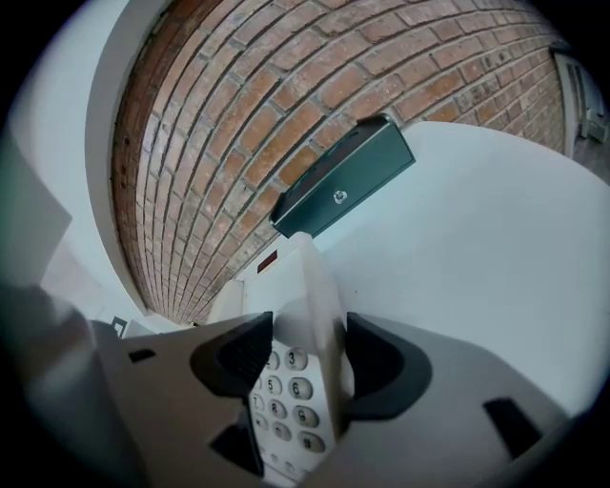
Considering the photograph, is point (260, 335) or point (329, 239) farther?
point (329, 239)

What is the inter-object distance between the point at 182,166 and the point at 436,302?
22.00 inches

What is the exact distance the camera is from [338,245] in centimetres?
20.4

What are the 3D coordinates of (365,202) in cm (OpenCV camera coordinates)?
(9.0, -6.3, 20.6)

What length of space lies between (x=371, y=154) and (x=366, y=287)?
169 millimetres

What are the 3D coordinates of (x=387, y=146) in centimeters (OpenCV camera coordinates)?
(10.9, -13.1, 15.6)

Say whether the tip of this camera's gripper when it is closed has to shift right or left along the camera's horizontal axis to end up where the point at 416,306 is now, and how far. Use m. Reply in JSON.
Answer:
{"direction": "right", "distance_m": 0.095}

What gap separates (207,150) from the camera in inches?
10.99

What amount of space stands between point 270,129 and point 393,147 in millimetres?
249

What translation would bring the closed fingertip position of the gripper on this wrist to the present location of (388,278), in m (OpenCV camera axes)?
(0.085, -0.020, 0.018)

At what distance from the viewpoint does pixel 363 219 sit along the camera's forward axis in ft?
0.626

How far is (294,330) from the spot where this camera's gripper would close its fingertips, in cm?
1.8

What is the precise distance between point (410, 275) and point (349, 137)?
27.1 centimetres

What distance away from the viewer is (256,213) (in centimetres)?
39.7

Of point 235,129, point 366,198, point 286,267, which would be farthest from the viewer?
point 235,129

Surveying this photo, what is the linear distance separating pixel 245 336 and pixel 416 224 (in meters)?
0.172

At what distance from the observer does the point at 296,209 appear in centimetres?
22.6

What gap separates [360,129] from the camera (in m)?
0.214

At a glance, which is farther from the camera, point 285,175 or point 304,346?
point 285,175

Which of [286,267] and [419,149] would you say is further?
[419,149]

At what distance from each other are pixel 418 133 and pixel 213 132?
430 millimetres

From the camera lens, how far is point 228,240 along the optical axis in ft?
1.533

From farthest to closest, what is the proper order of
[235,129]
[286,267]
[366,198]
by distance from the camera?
[235,129], [366,198], [286,267]

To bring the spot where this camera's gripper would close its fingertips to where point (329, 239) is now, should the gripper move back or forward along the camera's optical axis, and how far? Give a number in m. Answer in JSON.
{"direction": "forward", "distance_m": 0.121}

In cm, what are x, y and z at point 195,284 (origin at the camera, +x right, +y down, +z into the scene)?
(-62.9, 23.2, 69.0)

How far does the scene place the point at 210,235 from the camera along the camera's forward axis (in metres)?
0.457

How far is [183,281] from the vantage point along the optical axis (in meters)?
0.691
